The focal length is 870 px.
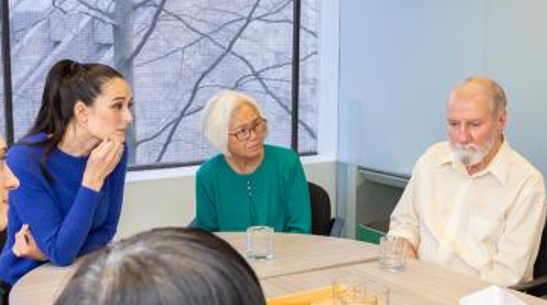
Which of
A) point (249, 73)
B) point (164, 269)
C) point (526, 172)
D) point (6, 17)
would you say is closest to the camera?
point (164, 269)

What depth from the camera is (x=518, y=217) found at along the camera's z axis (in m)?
2.90

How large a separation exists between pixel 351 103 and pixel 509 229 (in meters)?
2.37

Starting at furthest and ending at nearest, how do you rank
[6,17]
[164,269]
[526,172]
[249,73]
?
[249,73], [6,17], [526,172], [164,269]

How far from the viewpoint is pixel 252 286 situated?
904 millimetres

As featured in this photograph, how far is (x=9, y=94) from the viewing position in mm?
4333

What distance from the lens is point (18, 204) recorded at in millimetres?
2918

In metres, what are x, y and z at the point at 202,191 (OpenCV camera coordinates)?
(-0.29, 0.16, 3.58)

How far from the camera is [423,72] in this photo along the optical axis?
15.4ft

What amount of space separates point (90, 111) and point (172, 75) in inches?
69.2

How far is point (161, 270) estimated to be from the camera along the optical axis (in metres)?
0.86

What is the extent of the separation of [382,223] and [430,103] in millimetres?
1047

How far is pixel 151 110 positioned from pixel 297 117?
987 millimetres

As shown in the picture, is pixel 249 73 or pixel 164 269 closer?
pixel 164 269

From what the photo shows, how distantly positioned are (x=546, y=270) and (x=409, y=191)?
0.57 m

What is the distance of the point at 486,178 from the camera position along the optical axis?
9.79 feet

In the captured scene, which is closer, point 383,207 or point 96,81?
point 96,81

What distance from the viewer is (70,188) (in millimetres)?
3039

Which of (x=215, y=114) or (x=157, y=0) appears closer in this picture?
(x=215, y=114)

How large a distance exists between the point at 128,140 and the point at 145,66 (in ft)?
1.34

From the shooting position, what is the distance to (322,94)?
5367mm

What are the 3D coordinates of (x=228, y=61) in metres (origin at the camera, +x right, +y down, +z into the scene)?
(-0.25, -0.51, 4.98)

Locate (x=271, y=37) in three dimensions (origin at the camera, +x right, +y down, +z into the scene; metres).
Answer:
(-0.01, -0.67, 5.14)
